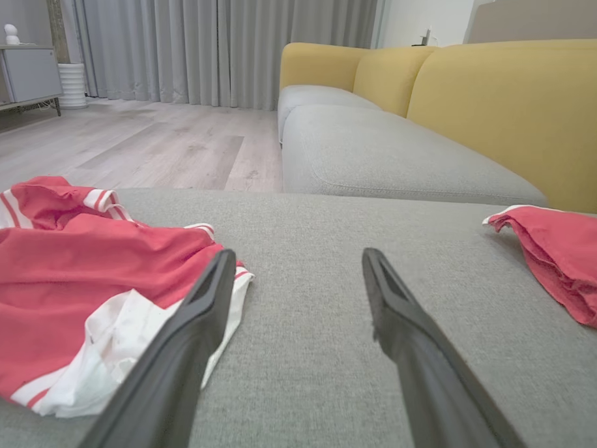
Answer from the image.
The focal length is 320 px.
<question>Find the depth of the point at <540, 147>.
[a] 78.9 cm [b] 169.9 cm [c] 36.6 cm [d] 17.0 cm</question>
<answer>a</answer>
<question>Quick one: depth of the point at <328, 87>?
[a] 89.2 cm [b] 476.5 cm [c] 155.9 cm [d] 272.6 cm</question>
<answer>d</answer>
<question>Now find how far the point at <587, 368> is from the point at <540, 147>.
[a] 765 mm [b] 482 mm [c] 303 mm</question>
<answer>a</answer>
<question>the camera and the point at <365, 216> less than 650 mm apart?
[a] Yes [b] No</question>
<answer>a</answer>
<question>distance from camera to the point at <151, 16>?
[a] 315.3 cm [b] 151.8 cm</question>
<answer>a</answer>
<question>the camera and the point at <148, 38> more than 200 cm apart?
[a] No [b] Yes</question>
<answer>b</answer>
